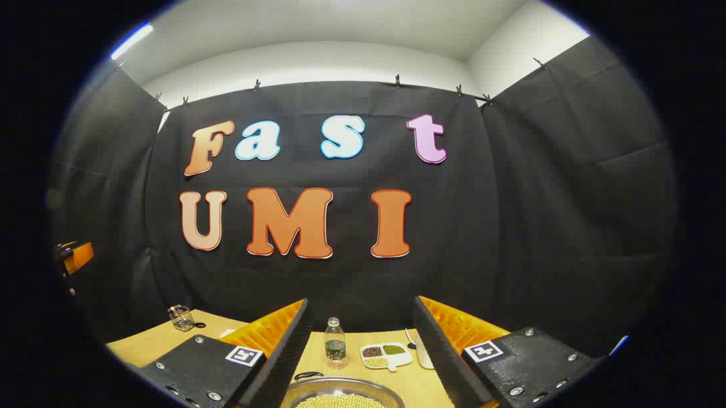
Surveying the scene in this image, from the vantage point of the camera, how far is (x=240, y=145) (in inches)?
34.82

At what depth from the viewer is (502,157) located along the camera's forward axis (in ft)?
3.050

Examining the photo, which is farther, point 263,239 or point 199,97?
point 199,97

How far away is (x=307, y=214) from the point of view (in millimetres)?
825

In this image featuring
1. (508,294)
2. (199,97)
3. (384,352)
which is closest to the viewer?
(384,352)

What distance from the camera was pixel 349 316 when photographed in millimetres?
768

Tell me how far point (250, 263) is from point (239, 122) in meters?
0.829

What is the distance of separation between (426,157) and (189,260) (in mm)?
1286

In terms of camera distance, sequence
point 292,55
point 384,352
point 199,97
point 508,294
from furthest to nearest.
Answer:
point 292,55 → point 199,97 → point 508,294 → point 384,352

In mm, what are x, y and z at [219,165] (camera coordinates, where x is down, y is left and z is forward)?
(-221, 700, 851)

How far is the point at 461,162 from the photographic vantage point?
0.968 m

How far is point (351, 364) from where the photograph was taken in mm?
461

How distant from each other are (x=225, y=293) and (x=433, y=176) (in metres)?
1.138

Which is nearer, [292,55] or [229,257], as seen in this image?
[229,257]

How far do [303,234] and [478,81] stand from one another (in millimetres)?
1801

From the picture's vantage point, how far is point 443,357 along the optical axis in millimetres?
68

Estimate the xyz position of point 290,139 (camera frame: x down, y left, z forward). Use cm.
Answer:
(-34.6, 34.0, 91.1)

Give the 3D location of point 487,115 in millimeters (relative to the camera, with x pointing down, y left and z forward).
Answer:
(-629, -777, 1044)

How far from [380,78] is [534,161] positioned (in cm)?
107.3

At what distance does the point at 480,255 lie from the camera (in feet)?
2.836

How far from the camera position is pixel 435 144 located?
0.966 metres

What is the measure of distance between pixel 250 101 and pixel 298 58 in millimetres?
997

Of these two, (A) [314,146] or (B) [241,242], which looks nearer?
(B) [241,242]
